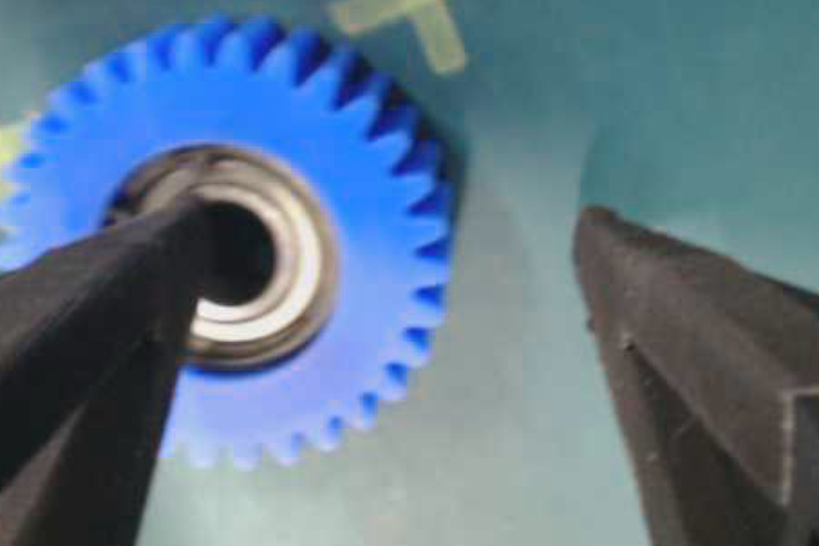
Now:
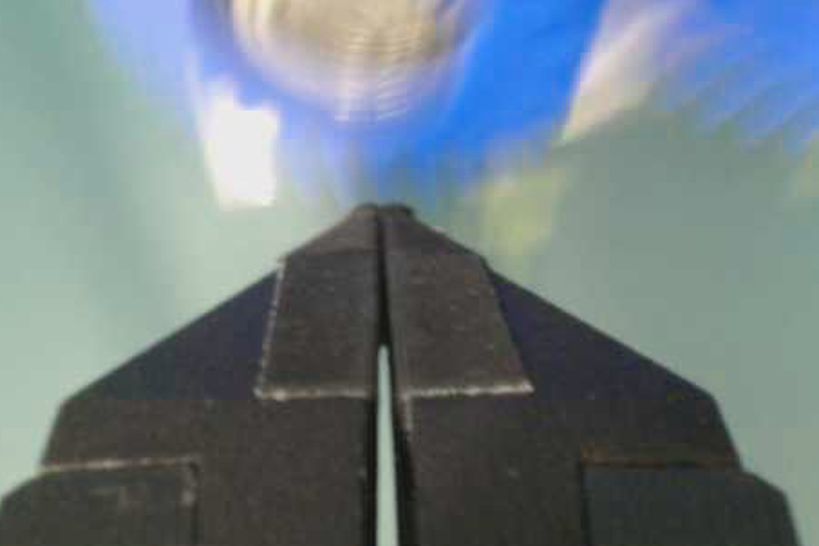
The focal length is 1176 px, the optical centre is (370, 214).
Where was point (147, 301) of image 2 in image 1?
out of view
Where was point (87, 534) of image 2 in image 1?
on the gripper
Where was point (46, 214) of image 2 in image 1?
out of view
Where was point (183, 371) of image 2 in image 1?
on the gripper
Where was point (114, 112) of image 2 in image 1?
out of view
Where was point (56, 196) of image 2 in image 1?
out of view
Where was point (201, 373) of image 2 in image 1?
on the gripper
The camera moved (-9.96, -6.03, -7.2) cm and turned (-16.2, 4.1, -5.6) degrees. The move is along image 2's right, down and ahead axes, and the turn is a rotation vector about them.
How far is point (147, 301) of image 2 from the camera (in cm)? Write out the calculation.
In image 1: out of view, so can't triangulate
Depth ≈ 26.4 cm
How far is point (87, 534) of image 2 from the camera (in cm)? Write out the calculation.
In image 1: it moves with the camera, so can't triangulate
Depth ≈ 7.7 cm
